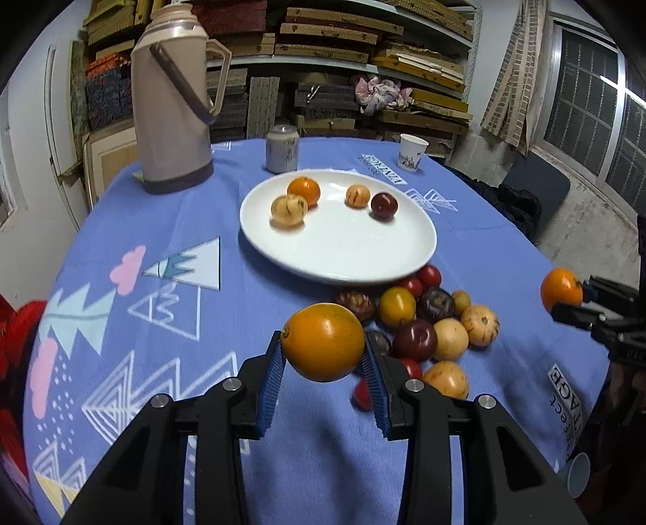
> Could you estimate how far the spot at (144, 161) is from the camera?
Looking through the camera, the spot at (144, 161) is about 34.0 cm away.
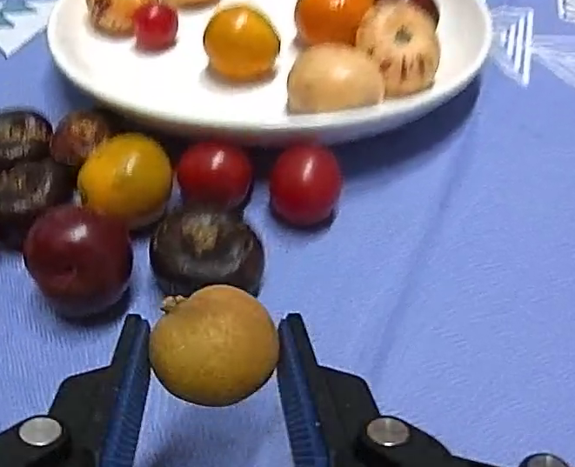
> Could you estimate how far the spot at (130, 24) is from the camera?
Looking through the camera, the spot at (130, 24) is about 29.4 cm away.
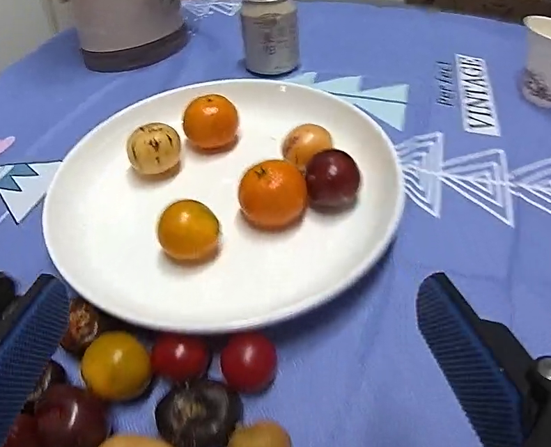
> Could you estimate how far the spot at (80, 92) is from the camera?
Looking through the camera, the spot at (80, 92) is about 47.4 cm away.
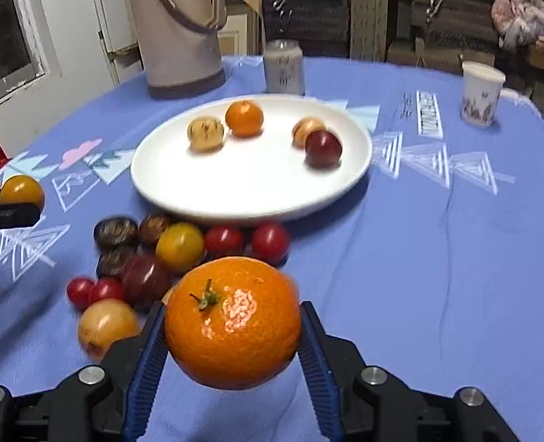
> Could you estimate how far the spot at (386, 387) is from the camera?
Looking through the camera, the spot at (386, 387) is about 7.1 cm away.
